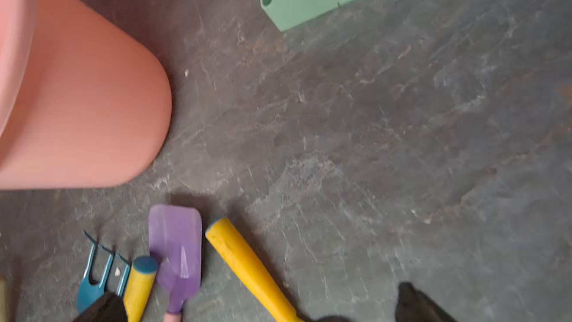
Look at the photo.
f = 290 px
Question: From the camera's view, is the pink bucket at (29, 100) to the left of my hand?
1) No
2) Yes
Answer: 2)

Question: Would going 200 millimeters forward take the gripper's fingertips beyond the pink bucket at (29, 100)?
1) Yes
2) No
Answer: 1)

